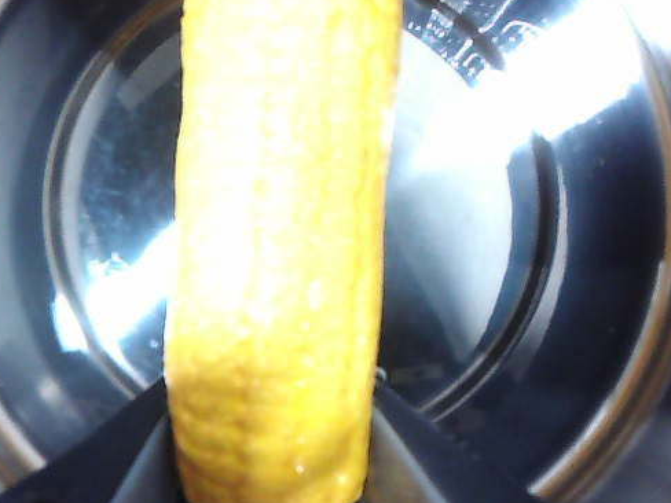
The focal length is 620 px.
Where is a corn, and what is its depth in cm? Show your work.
Position in the image: (282, 227)
Edges: (176, 230), (383, 241)
Size in pixels = √((383 − 176)² + (241 − 230)²) = 207 px
True size ≈ 3.6 cm
Depth = focal length × true size ÷ size in pixels = 620 × 3.6 ÷ 207 = 10.8 cm
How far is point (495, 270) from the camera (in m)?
0.180
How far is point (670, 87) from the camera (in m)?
0.142
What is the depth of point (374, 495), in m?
0.114
